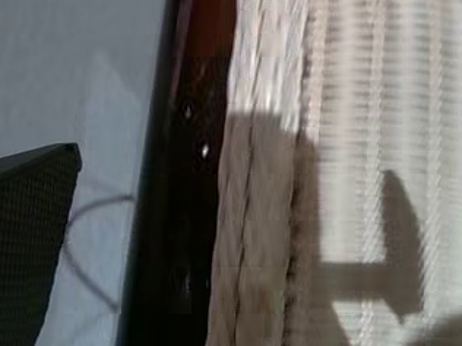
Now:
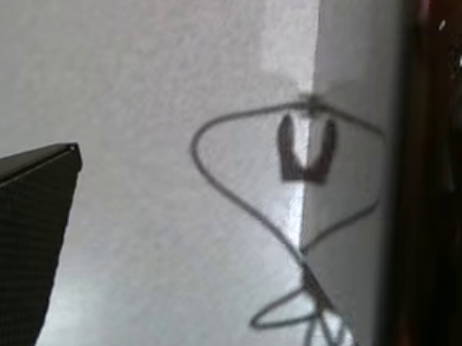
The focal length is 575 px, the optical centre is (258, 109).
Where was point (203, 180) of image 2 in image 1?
hidden
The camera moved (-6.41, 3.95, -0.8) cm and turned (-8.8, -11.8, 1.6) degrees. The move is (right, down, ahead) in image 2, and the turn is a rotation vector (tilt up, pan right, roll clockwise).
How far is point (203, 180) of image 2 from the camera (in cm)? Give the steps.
In image 1: hidden, so can't triangulate
Depth ~ 60.7 cm
